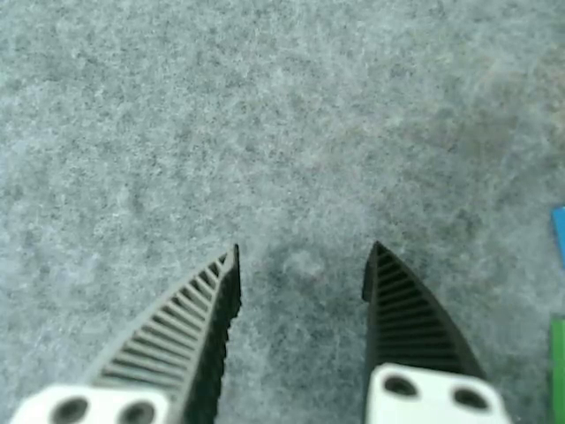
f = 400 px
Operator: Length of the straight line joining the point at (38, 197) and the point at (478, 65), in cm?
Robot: roughly 15.3 centimetres
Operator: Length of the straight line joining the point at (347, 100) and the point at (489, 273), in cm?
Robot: roughly 7.2 centimetres
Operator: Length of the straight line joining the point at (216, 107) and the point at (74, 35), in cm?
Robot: roughly 5.7 centimetres
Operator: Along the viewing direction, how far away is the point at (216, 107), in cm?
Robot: roughly 13.6 centimetres
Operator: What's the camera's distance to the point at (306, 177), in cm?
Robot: roughly 13.2 centimetres
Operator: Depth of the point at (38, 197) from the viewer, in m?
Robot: roughly 0.132 metres
